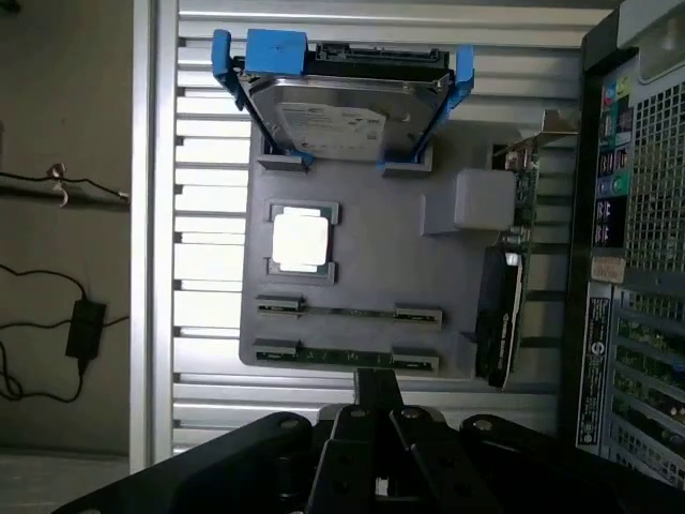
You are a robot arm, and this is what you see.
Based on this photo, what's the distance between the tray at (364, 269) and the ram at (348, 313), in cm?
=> The distance is about 3.8 centimetres.
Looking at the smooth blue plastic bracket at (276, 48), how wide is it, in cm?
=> Best guess: 2.7 centimetres.
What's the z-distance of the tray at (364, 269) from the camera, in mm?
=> It's 340 millimetres away.
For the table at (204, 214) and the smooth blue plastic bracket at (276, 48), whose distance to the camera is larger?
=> The table sits farther back.
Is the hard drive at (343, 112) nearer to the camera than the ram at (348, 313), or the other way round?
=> That's the hard drive.
